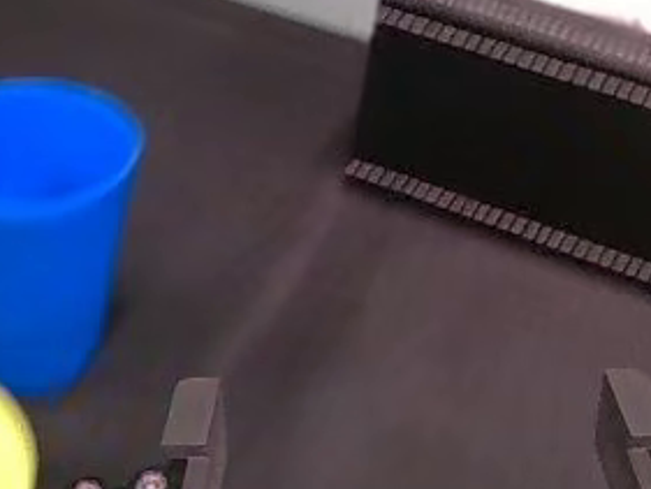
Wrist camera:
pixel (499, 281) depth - 14.5 in
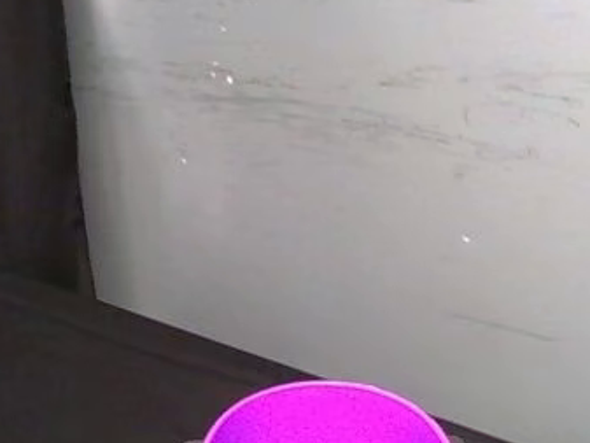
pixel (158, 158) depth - 37.7 in
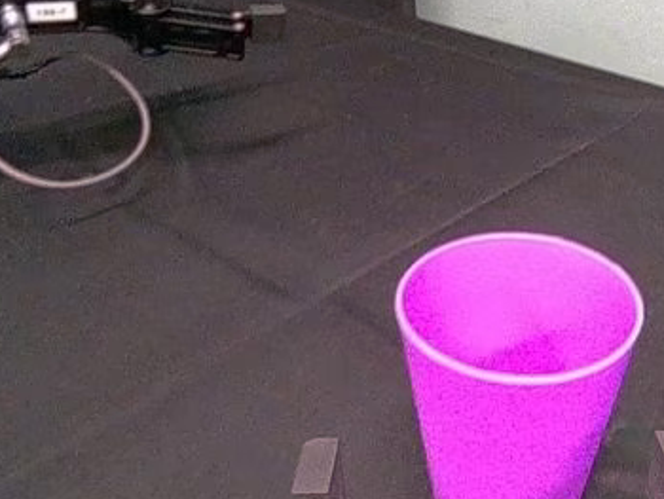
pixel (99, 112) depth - 21.3 in
